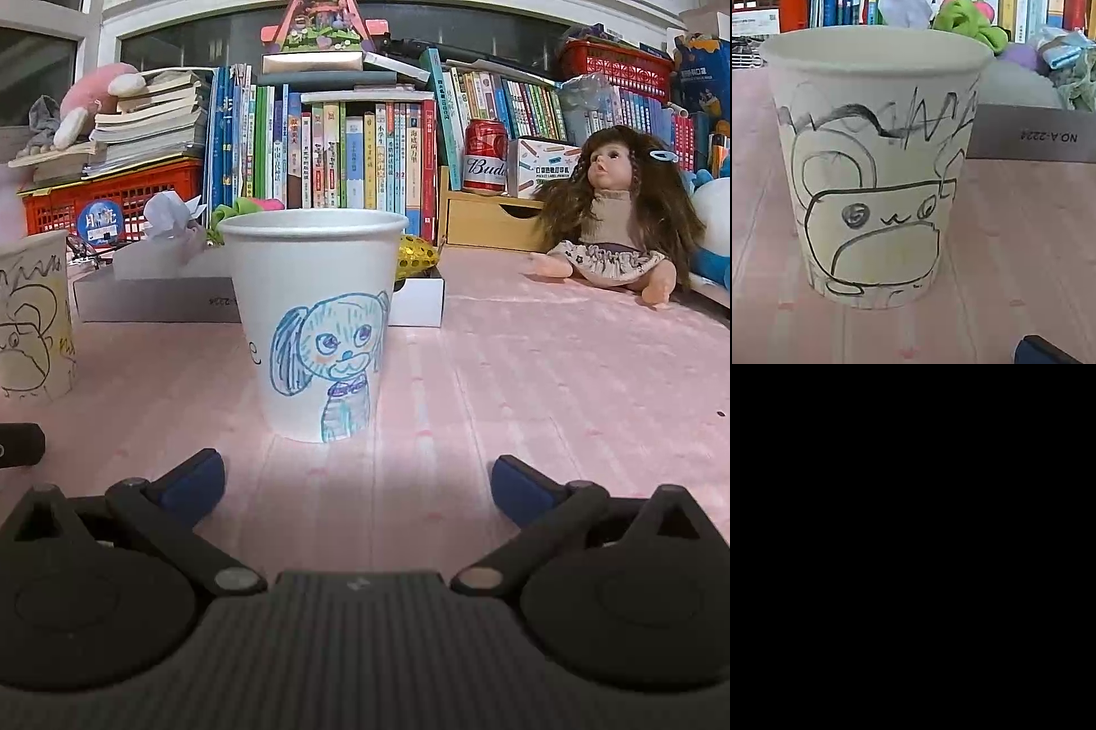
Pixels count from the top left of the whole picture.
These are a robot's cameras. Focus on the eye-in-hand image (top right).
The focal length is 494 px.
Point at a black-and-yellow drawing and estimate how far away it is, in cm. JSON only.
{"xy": [872, 168], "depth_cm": 14.6}
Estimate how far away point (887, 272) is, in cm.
17.1
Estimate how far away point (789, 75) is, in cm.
13.8
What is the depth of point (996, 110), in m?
0.271
